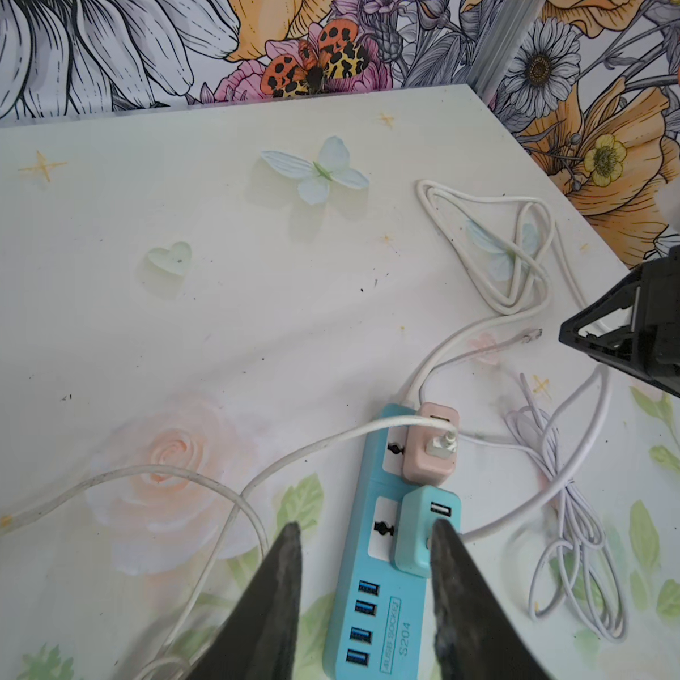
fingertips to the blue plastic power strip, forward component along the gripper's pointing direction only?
6.4 centimeters
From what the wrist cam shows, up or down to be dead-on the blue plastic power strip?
down
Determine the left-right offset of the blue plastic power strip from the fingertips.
right 0.4 centimeters
